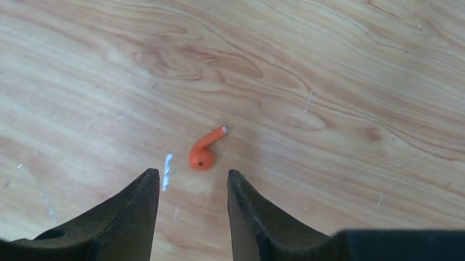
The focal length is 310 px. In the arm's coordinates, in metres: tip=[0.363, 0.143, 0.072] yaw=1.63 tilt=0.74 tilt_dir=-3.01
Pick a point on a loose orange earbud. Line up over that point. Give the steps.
Loose orange earbud: pixel (204, 150)
Spot straight below the gripper: (201, 157)
Offset right in the picture ≈ 0.001 m
Offset up in the picture ≈ 0.004 m
Picture right, in the arm's axes = (cos(yaw), sin(yaw)) = (cos(1.63), sin(1.63)) = (-0.059, 0.998)
Picture up, in the arm's axes = (-sin(yaw), cos(yaw)) = (-0.998, -0.059)
Move = offset right · picture right + offset up · picture up = 0.001 · (-0.059, 0.998) + 0.004 · (-0.998, -0.059) = (-0.004, 0.001) m
Goal = tip + move = (0.363, 0.143) + (-0.004, 0.001) = (0.359, 0.144) m
Length of the move = √((-0.004)² + 0.001²) = 0.004 m
Lined up before the move (within 0.02 m)? 0.004 < 0.02, so yes
